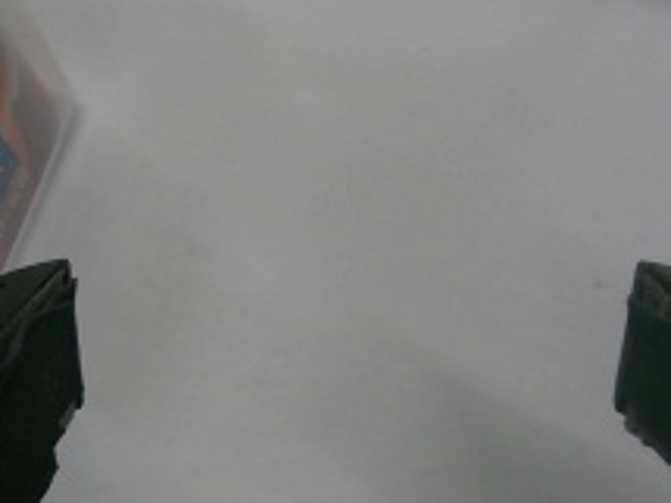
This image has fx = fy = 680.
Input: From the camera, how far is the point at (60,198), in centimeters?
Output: 17.5 cm
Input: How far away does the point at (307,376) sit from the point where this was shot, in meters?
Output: 0.149 m
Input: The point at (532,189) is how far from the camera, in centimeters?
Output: 16.5 cm
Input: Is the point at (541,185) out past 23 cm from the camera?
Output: no
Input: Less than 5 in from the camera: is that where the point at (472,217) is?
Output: no
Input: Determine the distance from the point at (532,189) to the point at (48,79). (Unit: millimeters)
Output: 131 mm
